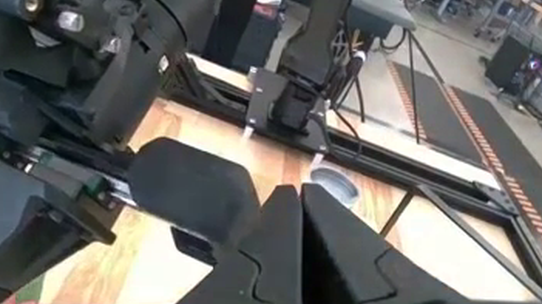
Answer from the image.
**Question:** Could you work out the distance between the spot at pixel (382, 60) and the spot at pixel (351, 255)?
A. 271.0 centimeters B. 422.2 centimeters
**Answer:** B

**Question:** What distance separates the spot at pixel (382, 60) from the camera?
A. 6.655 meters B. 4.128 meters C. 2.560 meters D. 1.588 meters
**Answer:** B

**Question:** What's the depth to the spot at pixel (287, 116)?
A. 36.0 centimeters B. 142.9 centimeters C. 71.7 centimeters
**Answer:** C

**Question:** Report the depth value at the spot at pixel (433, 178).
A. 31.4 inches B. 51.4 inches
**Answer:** A

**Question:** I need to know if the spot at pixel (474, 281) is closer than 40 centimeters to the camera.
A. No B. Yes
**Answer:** A

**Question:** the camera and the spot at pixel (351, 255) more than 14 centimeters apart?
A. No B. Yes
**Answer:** A

